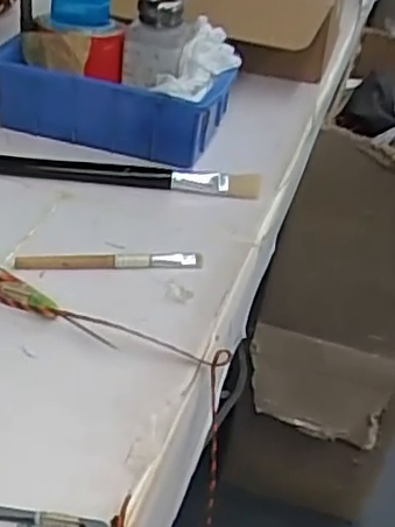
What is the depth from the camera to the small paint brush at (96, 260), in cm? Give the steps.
Edges: (13, 262), (202, 260)
Physical size across the line of sight ≈ 13.0 cm
Apparent size = √((202 − 13)² + (262 − 260)²) = 189 px
Focal length ≈ 750 px
Distance = focal length × physical size / apparent size = 750 × 13.0 / 189 = 51.6 cm
